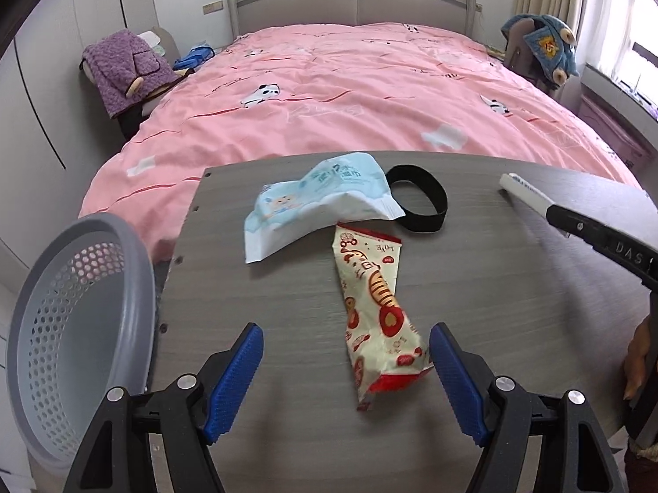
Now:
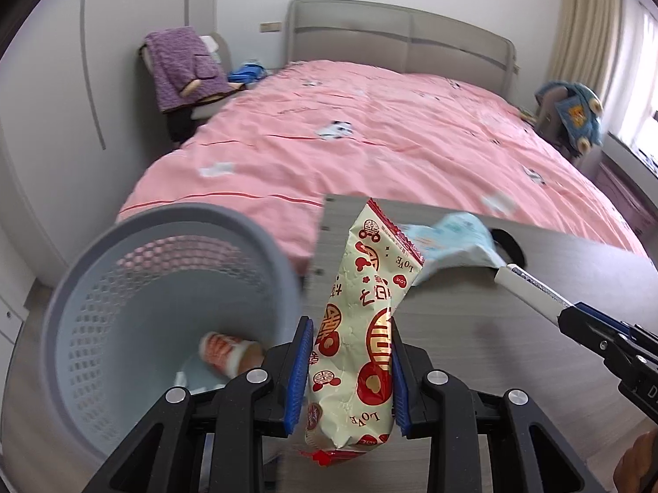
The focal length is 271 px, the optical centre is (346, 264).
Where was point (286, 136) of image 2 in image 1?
[212, 113]
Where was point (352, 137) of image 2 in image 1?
[275, 98]
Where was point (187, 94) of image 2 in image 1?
[133, 93]
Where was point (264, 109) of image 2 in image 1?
[198, 91]
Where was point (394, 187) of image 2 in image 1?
[313, 140]
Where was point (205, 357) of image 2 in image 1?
hidden
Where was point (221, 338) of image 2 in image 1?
hidden
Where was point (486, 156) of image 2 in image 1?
[434, 90]
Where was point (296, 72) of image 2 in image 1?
[242, 45]
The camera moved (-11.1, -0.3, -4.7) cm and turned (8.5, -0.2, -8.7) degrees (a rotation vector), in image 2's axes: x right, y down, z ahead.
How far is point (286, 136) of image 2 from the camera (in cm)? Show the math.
Same point in image 1: (212, 113)
Lens distortion: too large to triangulate
Depth by eye ≈ 57.5 cm
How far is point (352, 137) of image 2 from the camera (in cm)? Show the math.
Same point in image 1: (275, 98)
Lens distortion: too large to triangulate
Depth by eye ≈ 58.4 cm
